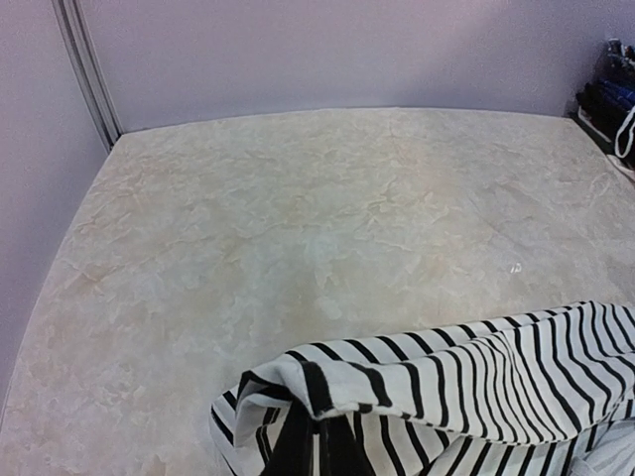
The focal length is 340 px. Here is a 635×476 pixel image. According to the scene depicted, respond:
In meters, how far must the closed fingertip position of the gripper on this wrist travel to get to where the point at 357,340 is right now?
0.147

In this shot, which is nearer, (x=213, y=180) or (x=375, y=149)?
(x=213, y=180)

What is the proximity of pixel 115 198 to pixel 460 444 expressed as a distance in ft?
1.461

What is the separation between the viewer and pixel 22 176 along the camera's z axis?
0.996 ft

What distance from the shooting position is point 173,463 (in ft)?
0.610

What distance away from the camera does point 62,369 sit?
228mm

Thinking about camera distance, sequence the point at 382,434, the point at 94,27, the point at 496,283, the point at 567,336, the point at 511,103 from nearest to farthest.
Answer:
the point at 382,434, the point at 567,336, the point at 496,283, the point at 94,27, the point at 511,103

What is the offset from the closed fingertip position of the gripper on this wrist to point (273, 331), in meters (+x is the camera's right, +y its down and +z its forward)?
(-0.033, 0.026, 0.166)

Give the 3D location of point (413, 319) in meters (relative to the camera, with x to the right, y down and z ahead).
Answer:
(0.080, 0.071, 0.261)

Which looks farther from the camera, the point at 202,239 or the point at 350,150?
the point at 350,150

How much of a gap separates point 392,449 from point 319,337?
0.103m

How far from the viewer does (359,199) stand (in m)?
0.357

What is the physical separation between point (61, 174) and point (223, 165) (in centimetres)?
24.7

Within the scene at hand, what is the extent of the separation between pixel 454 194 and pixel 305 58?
0.957 ft

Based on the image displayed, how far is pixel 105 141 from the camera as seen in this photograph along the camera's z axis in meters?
0.493

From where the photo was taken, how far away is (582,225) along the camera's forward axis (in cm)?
32.1

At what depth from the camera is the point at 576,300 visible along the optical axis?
0.844 feet

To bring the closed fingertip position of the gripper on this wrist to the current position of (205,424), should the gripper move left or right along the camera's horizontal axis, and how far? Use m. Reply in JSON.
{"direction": "left", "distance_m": 0.079}

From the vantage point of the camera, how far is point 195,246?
12.64 inches

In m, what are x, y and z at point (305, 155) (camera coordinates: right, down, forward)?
(-0.012, -0.097, 0.415)

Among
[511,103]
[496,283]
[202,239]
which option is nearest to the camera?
[496,283]

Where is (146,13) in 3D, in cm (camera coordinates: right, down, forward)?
(-24.3, -31.6, 37.3)

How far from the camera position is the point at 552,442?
176 mm

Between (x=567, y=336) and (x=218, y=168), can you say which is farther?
(x=218, y=168)

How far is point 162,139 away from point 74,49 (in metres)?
0.213

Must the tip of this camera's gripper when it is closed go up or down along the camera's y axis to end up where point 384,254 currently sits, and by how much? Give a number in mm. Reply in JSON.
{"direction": "up", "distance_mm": 33}

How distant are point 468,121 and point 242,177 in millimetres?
352
